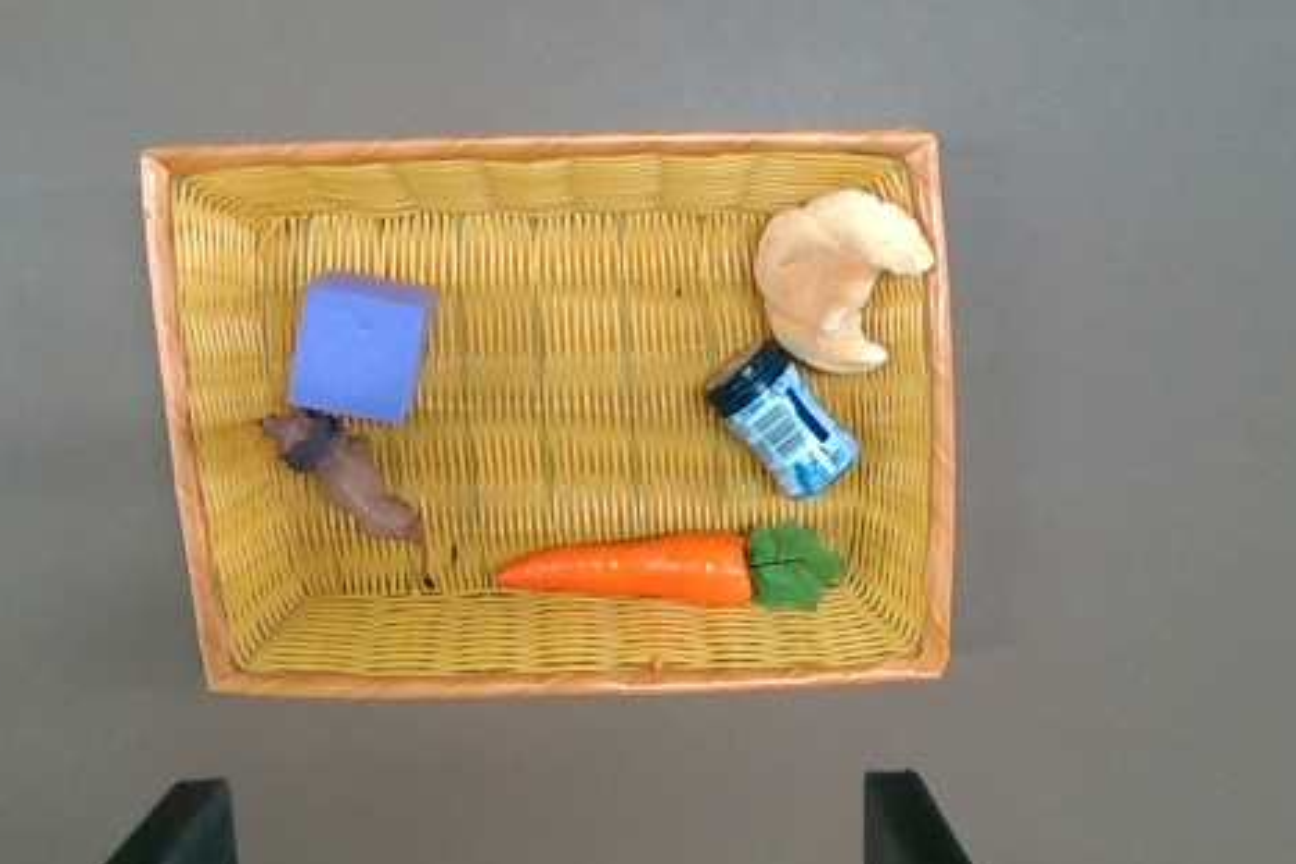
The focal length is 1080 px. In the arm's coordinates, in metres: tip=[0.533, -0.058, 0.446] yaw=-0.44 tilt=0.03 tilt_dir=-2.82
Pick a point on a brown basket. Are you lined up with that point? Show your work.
Brown basket: pixel (582, 258)
Spot straight below the gripper: (614, 398)
Gap right in the image ≈ -0.017 m
Gap up in the image ≈ 0.077 m
Image right, in the arm's axes = (cos(yaw), sin(yaw)) = (cos(-0.44), sin(-0.44)) = (0.905, -0.426)
Image up, in the arm's axes = (-sin(yaw), cos(yaw)) = (0.426, 0.905)
Move = gap right · image right + gap up · image up = -0.017 · (0.905, -0.426) + 0.077 · (0.426, 0.905) = (0.017, 0.077) m
Goal = tip + move = (0.533, -0.058) + (0.017, 0.077) = (0.550, 0.019) m
Length of the move = √(0.017² + 0.077²) = 0.079 m
Lined up (within 0.02 m)? 0.079 ≥ 0.02, so no
